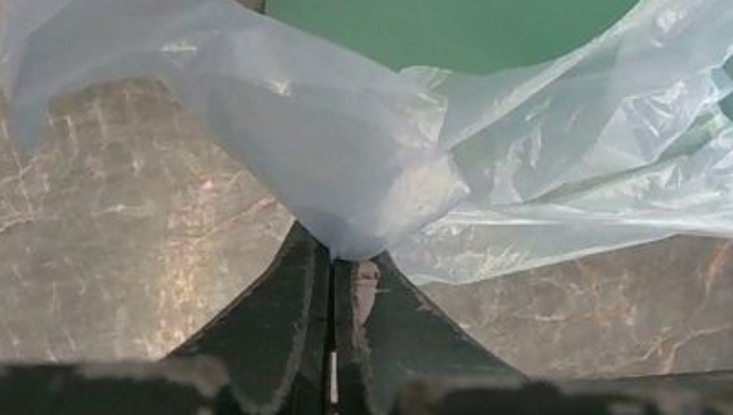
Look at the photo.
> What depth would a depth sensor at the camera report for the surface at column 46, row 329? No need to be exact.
~349 mm
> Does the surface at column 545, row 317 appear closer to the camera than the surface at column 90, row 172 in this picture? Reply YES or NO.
NO
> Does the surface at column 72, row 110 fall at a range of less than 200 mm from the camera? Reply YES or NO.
NO
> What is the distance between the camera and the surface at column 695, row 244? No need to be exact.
~544 mm
